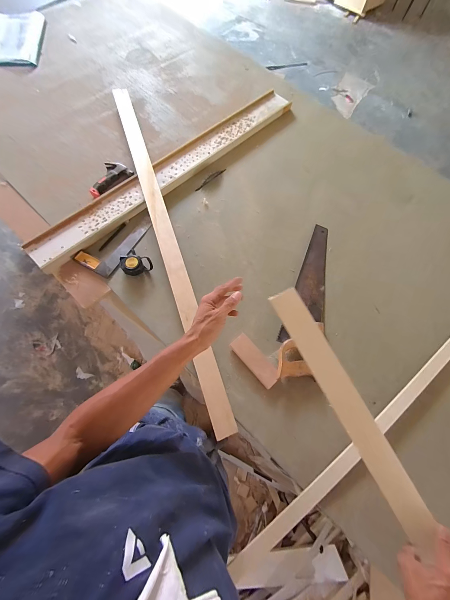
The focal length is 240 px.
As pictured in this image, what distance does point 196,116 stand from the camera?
3.232ft

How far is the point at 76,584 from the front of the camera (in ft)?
0.58

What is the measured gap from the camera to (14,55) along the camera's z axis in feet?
3.16

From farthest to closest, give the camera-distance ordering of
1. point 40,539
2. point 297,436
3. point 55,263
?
point 55,263, point 297,436, point 40,539

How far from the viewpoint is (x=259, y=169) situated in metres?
0.90

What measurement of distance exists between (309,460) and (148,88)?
1.42 meters

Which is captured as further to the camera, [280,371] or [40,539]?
[280,371]

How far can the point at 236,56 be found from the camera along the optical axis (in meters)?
1.13

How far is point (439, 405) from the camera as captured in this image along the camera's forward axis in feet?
2.09

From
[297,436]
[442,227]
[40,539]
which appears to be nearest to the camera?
[40,539]

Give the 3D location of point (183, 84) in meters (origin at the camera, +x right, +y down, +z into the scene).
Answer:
(-0.176, -0.919, 1.046)

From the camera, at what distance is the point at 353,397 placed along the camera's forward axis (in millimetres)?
470

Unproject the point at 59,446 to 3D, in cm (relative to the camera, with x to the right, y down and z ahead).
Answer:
(-20.7, 18.4, 30.6)

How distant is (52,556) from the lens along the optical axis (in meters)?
0.18

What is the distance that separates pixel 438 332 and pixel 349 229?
41.4 cm

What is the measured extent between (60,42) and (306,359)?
155.9 centimetres

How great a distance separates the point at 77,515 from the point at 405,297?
2.936 ft

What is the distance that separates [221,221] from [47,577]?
804 millimetres

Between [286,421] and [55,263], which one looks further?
[55,263]

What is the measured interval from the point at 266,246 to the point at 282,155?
39.1cm

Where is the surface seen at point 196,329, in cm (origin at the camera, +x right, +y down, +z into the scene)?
(-5.1, 5.2, 43.7)

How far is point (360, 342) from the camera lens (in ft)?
2.25

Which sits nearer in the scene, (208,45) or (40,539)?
(40,539)
